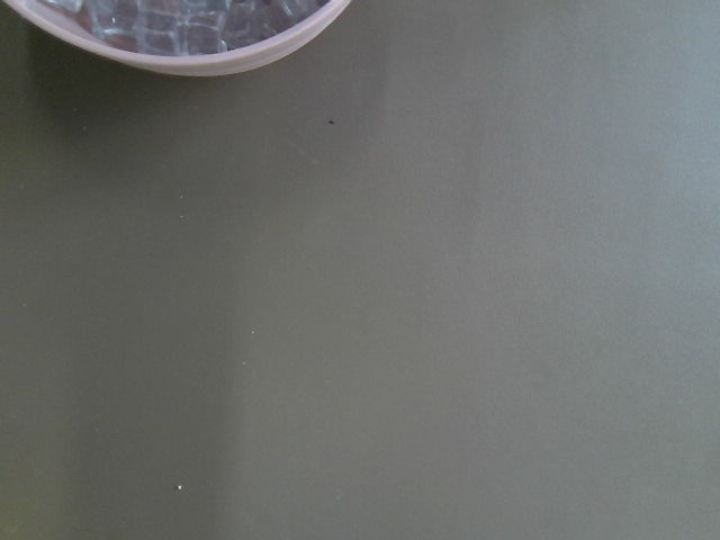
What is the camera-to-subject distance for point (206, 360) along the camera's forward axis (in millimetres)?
309

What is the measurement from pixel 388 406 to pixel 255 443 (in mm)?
83

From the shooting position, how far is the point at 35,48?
11.55 inches

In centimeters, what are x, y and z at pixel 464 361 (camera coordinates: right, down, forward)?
(6.3, 5.7, 31.9)

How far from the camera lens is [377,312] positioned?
0.314 meters

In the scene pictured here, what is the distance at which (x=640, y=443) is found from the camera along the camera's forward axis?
0.329 m

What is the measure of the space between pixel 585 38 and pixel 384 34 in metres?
0.122

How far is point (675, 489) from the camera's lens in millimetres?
332

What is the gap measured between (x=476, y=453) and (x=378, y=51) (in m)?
0.251

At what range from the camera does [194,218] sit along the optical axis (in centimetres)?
30.4

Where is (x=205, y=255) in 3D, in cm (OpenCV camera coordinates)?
(-9.2, -0.7, 30.6)

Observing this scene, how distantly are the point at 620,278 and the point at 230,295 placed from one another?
0.239 meters

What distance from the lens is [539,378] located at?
32.3 centimetres

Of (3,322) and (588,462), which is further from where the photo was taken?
(588,462)

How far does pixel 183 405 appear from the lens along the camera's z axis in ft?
1.015

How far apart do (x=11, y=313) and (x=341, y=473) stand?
0.705 feet

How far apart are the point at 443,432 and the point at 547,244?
0.432 feet

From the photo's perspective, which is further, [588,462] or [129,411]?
[588,462]

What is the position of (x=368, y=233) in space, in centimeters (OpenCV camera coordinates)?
(0.4, -2.1, 31.1)

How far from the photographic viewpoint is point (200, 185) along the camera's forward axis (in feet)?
0.995
